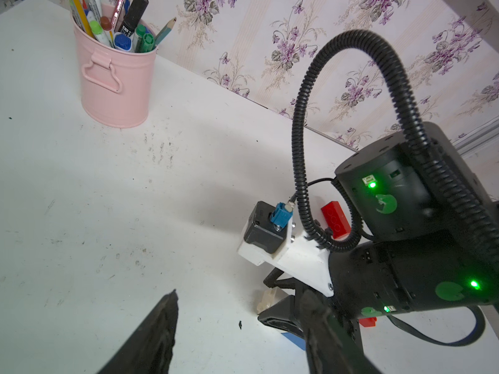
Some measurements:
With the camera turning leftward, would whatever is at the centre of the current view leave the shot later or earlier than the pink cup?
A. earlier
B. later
A. earlier
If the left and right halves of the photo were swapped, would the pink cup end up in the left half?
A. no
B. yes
A. no
